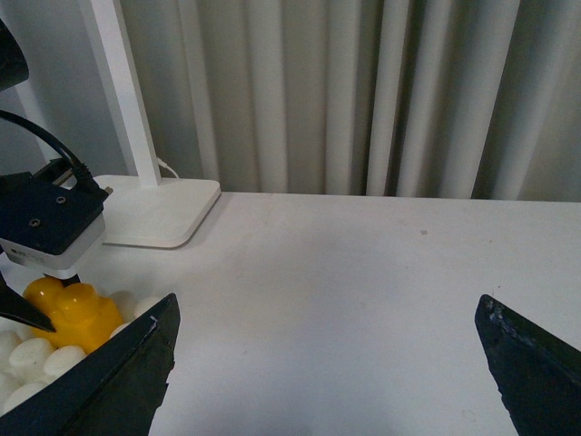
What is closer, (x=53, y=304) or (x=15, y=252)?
(x=15, y=252)

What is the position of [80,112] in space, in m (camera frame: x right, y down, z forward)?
(-0.333, -0.175, 0.567)

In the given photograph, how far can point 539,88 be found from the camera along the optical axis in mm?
434

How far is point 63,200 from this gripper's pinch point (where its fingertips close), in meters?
0.20

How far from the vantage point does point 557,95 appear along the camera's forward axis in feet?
1.46

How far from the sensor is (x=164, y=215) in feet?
1.48

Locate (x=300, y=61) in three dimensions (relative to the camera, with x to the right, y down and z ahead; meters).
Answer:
(0.014, -0.220, 0.490)

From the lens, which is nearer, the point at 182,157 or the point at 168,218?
the point at 168,218

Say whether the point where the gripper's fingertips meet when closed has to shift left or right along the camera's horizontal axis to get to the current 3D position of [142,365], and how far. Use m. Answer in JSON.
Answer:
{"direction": "left", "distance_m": 0.040}

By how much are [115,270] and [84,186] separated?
17.0 cm

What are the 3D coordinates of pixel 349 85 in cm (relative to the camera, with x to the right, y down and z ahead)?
(7.8, -18.1, 47.7)

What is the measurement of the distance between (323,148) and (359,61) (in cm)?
13.4

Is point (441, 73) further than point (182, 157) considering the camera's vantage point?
No

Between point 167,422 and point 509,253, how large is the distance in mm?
381

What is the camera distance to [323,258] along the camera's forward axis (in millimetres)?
400

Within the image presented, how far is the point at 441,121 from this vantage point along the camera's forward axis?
0.50 metres

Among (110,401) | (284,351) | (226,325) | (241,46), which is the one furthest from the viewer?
(241,46)

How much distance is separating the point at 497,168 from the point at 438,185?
0.08 m

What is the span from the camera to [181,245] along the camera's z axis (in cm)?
42.2

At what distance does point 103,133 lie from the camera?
1.905 ft

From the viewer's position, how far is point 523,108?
457 mm

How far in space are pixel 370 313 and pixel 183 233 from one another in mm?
226

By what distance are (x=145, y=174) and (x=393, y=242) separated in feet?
1.15

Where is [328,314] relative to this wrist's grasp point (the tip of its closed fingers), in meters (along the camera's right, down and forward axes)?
(0.026, 0.061, 0.228)

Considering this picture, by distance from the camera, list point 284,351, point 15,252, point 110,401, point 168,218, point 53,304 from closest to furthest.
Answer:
point 110,401 → point 15,252 → point 53,304 → point 284,351 → point 168,218

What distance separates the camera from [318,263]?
1.286ft

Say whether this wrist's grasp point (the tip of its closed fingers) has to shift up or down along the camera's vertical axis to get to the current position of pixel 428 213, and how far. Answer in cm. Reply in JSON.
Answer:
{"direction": "up", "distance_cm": 3.4}
